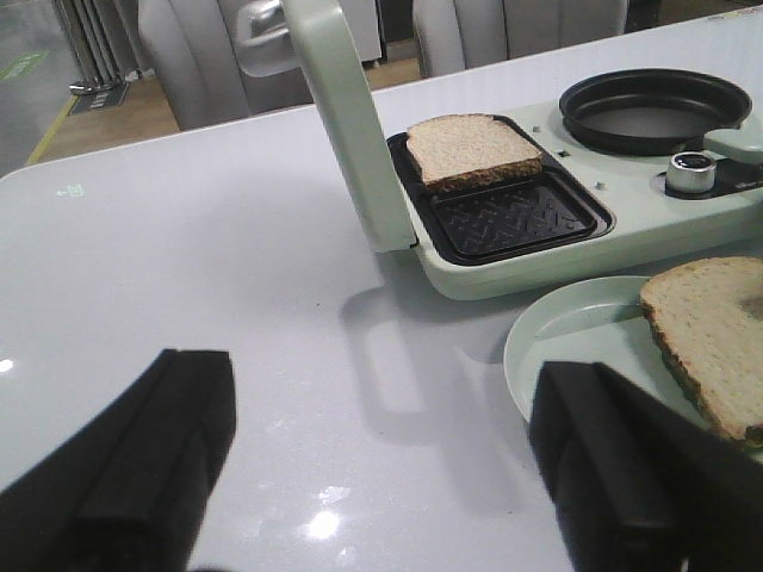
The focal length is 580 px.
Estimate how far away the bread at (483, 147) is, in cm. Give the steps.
True size ≈ 10.4 cm
Opposite edges: (414, 159), (525, 140)
Size in the image = √((525 − 414)² + (159 − 140)²) = 113 px
Depth = focal length × true size ÷ size in the image = 580 × 10.4 ÷ 113 = 53.4 cm
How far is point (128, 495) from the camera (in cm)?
7.1
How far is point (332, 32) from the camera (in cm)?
31.6
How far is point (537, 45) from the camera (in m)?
1.362
